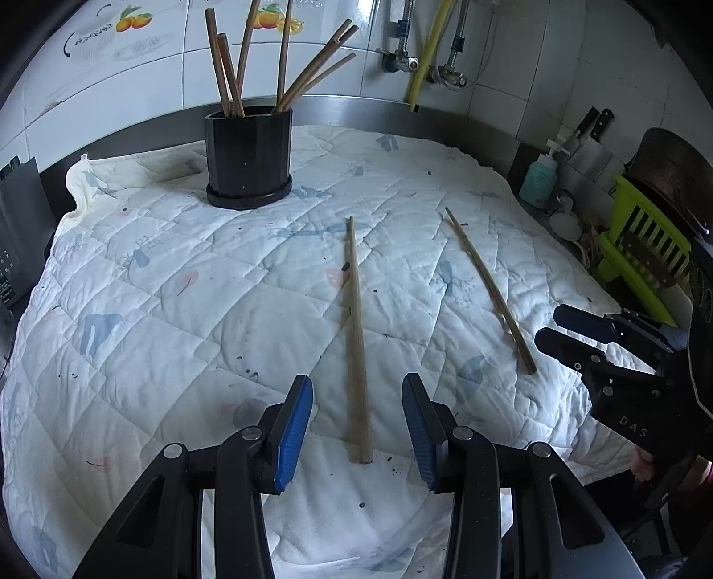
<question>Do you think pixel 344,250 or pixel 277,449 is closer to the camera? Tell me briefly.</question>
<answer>Pixel 277,449 is in front.</answer>
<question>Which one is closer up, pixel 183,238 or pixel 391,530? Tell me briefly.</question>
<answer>Closer: pixel 391,530</answer>
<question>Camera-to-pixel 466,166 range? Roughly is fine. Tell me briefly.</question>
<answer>Close to 19 inches.</answer>
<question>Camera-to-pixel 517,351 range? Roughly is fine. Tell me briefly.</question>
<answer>I'd estimate 8 inches.</answer>
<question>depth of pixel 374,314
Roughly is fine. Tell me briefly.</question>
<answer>About 8 inches.</answer>
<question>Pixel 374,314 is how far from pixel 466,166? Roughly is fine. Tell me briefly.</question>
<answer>Close to 18 inches.</answer>
